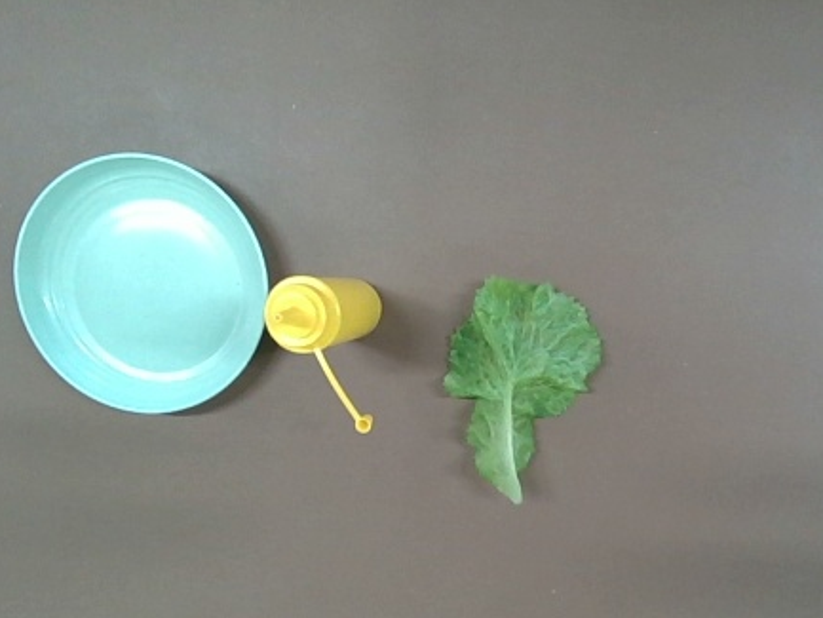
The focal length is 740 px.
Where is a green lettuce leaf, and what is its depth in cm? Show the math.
Location: (529, 348)
Endpoints: (471, 443), (560, 291)
Apparent span = √((560 − 471)² + (443 − 291)²) = 176 px
Actual span ≈ 13.9 cm
Distance from the camera = focal length × actual span / apparent span = 740 × 13.9 / 176 = 58.4 cm
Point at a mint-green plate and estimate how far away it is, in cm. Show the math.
Location: (139, 263)
Endpoints: (140, 154), (140, 411)
Apparent span = 411 − 154 = 257 px
Actual span ≈ 19.8 cm
Distance from the camera = focal length × actual span / apparent span = 740 × 19.8 / 257 = 57.0 cm
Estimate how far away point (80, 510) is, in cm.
62.6
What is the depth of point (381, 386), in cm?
60.2
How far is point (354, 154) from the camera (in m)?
0.568
